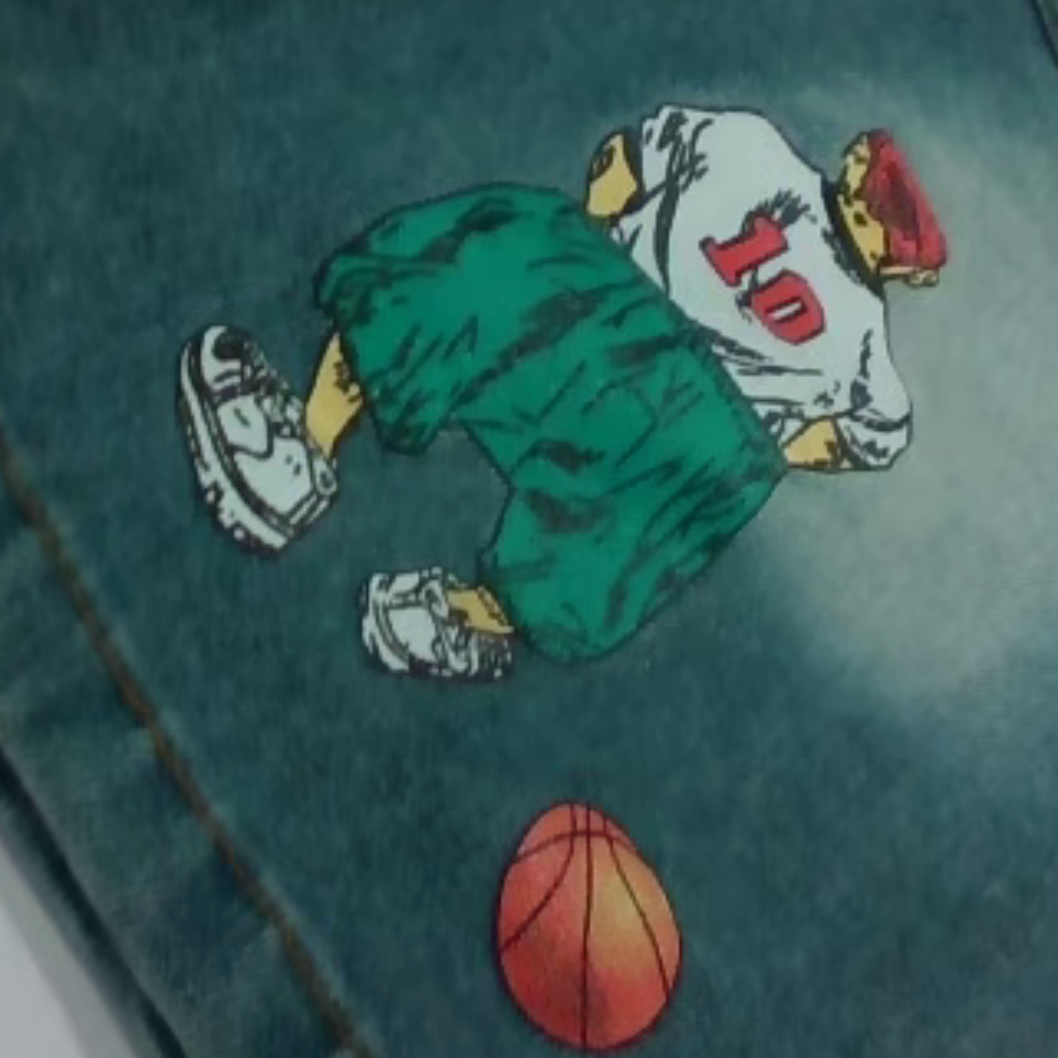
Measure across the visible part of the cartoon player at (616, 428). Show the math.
Real size ≈ 5.6 cm
Edge pixels: (466, 192), (703, 565)
Apparent size = √((703 − 466)² + (565 − 192)²) = 442 px
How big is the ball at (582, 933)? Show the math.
Real size ≈ 2.6 cm
Edge pixels: (530, 829), (635, 1038)
Apparent size = √((635 − 530)² + (1038 − 829)²) = 234 px
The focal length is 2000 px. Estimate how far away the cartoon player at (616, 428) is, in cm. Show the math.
Distance from the camera = focal length × real size ÷ apparent size = 2000 × 5.6 ÷ 442 = 25.3 cm
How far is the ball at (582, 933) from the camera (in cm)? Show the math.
Distance from the camera = focal length × real size ÷ apparent size = 2000 × 2.6 ÷ 234 = 22.2 cm
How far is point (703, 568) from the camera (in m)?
0.255
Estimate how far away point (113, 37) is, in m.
0.215
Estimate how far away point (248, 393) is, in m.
0.215
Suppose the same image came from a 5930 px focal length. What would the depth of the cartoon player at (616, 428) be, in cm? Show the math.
Distance from the camera = focal length × real size ÷ apparent size = 5930 × 5.6 ÷ 442 = 75.1 cm
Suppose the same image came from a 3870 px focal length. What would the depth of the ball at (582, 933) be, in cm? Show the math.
Distance from the camera = focal length × real size ÷ apparent size = 3870 × 2.6 ÷ 234 = 43.0 cm
